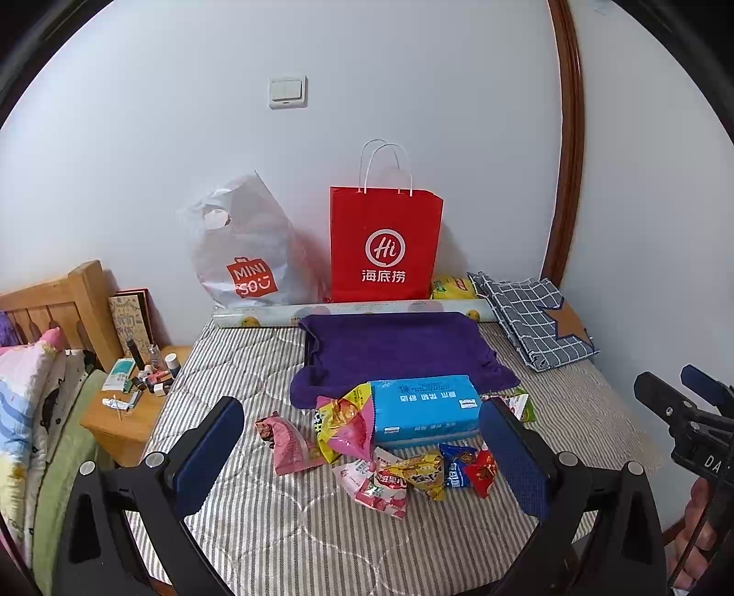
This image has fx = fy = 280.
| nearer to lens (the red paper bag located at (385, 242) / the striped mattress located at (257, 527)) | the striped mattress |
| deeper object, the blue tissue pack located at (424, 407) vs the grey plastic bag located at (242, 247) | the grey plastic bag |
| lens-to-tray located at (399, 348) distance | 54cm |
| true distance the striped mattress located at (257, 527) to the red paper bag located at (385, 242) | 54cm |
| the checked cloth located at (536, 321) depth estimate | 59cm |
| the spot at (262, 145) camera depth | 54cm |
